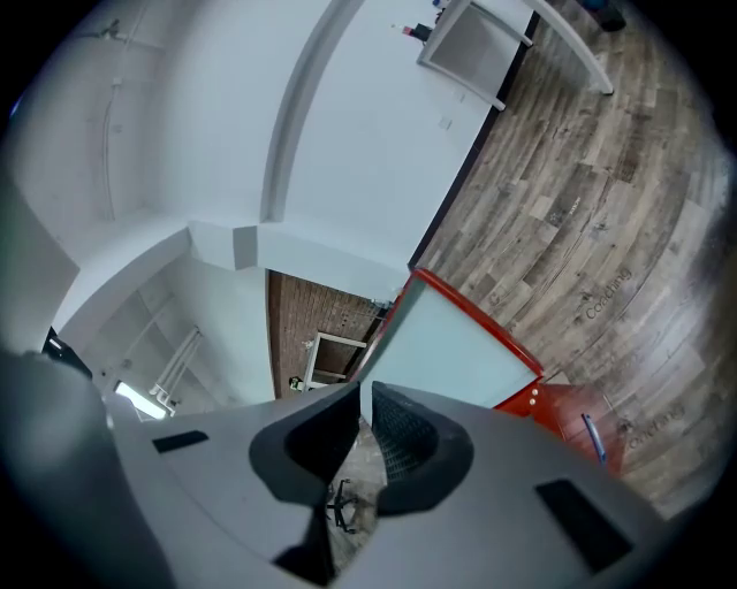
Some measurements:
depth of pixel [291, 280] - 6 ft
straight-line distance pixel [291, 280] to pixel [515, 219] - 6 ft
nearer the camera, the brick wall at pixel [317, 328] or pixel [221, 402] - the brick wall at pixel [317, 328]
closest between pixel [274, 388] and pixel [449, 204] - pixel [449, 204]
